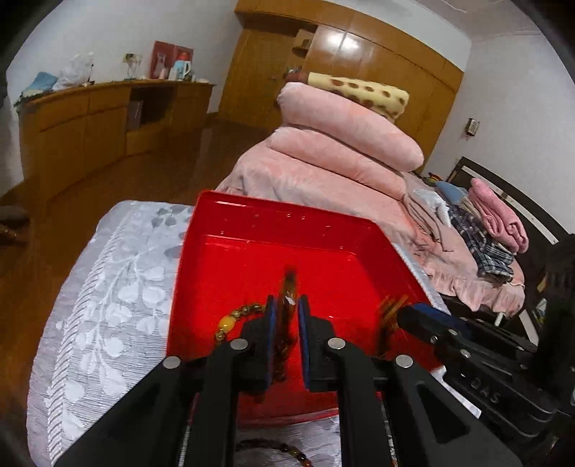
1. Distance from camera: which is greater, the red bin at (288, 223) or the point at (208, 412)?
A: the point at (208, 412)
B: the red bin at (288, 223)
B: the red bin at (288, 223)
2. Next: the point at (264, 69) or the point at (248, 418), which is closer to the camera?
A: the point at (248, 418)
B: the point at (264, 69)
A: the point at (248, 418)
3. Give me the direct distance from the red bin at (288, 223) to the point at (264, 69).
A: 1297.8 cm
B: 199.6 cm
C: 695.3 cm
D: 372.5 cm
D: 372.5 cm
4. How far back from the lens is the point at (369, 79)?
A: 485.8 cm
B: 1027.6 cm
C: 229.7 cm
C: 229.7 cm
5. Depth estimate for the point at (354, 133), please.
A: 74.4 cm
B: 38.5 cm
A: 74.4 cm
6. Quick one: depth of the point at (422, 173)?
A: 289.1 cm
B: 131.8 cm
A: 289.1 cm
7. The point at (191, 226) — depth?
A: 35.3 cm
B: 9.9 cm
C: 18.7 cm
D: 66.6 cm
C: 18.7 cm
